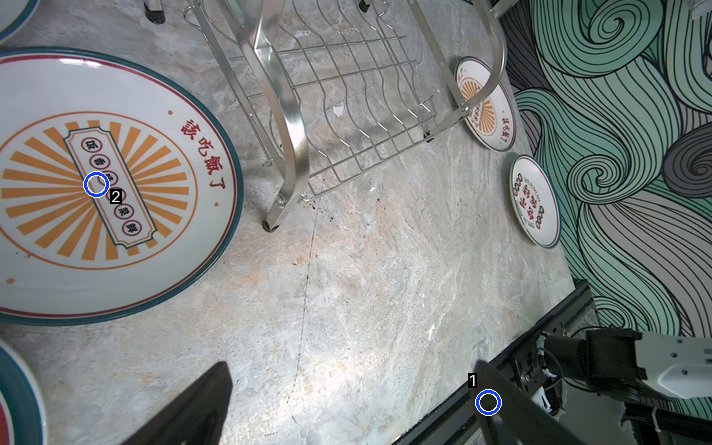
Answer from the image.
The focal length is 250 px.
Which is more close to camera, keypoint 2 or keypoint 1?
keypoint 1
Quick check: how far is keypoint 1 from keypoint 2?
29.4 centimetres
